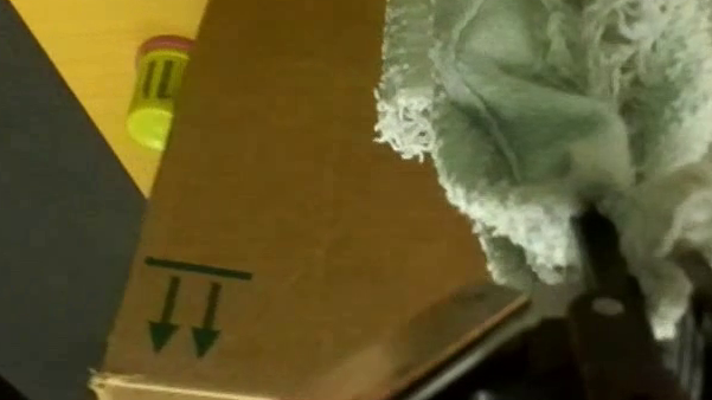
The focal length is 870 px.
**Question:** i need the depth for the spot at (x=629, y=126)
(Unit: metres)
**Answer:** Maybe 0.160 metres.

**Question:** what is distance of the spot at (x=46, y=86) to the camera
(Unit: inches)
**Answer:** 64.3 inches.

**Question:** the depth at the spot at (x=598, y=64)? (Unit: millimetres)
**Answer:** Maybe 162 millimetres.

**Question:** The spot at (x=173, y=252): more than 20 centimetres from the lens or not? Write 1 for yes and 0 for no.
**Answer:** 1

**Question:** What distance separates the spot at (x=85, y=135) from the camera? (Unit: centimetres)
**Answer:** Close to 172.1 centimetres.

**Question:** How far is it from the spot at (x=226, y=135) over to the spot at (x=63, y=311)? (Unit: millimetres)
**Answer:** Best guess: 1989 millimetres.

